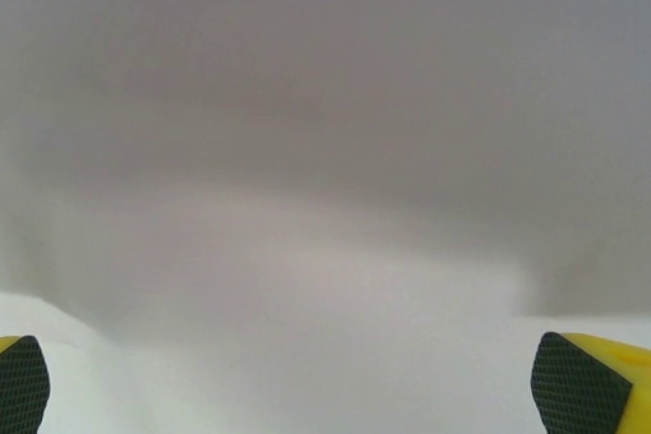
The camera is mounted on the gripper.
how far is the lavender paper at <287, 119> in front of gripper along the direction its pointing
0.7 in.
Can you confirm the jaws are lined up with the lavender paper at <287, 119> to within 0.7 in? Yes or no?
No.
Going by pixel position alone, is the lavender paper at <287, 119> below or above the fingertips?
Above.
